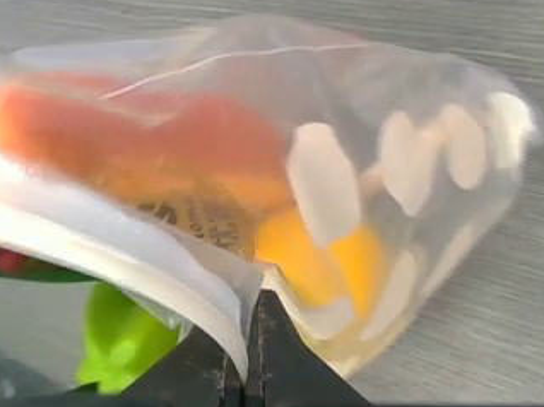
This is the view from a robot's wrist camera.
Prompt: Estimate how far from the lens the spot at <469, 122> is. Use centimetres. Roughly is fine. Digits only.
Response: 34

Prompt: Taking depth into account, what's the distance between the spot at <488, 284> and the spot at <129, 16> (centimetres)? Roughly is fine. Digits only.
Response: 30

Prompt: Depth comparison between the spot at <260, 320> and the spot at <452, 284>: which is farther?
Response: spot at <452, 284>

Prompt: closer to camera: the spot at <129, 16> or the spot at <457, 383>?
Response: spot at <457, 383>

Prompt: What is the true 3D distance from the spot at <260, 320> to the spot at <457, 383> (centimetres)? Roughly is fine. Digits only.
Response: 26

